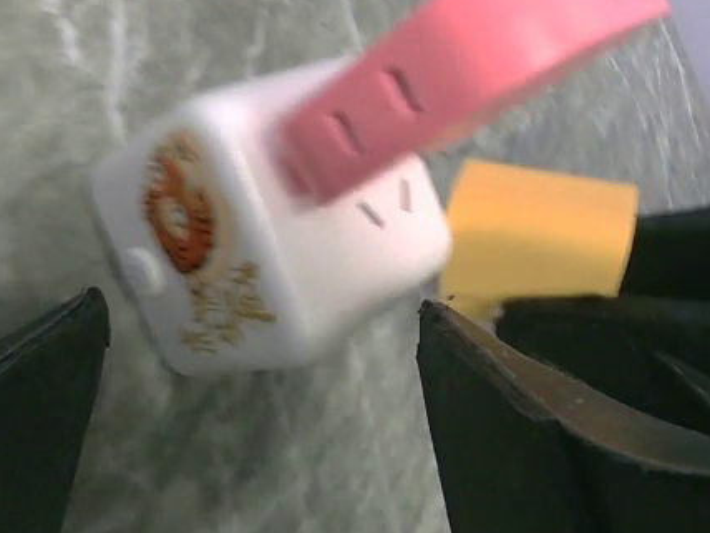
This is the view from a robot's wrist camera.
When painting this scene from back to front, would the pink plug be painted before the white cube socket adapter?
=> no
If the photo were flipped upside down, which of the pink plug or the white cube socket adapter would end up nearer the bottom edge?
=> the pink plug
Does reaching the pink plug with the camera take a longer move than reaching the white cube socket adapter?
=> no
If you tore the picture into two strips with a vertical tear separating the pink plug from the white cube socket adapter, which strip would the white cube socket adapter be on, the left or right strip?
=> left
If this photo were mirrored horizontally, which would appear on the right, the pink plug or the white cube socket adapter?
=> the white cube socket adapter
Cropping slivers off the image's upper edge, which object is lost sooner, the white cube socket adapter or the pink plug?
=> the pink plug
